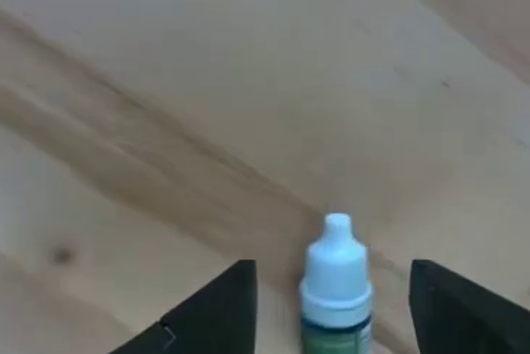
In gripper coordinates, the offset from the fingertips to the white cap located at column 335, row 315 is 1 millimetre to the left, 14 millimetres down and 10 millimetres forward.
